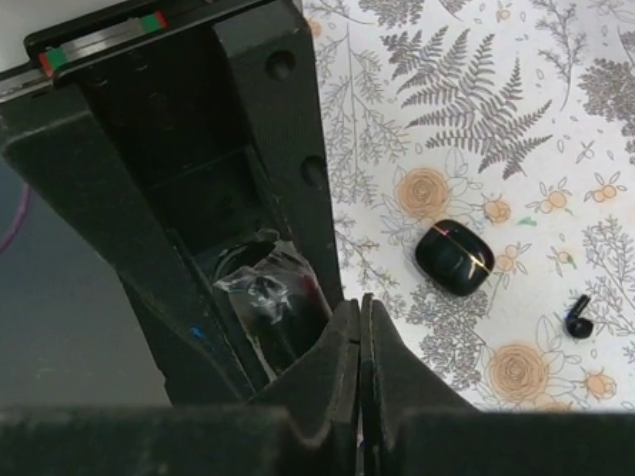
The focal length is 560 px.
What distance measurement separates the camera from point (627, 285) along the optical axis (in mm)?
372

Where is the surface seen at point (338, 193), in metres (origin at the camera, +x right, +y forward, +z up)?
(0.017, 0.440, 0.035)

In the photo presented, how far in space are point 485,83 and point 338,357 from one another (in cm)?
37.7

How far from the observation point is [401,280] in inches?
16.28

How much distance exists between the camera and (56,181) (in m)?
0.134

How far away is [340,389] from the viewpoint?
0.284 ft

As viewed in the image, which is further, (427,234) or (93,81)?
(427,234)

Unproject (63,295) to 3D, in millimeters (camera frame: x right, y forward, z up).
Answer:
(-211, 486, -48)

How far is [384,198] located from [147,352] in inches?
8.79

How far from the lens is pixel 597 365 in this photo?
36.7 cm

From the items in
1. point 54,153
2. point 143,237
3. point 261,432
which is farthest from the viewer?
point 143,237

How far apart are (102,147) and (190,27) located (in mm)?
35

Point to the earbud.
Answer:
[575,315]

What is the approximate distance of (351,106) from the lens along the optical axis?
45.1 cm

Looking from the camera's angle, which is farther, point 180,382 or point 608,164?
point 180,382

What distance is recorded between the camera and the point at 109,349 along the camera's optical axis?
18.32 inches

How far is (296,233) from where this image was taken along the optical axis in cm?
16.4

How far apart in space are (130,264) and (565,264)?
1.065 feet
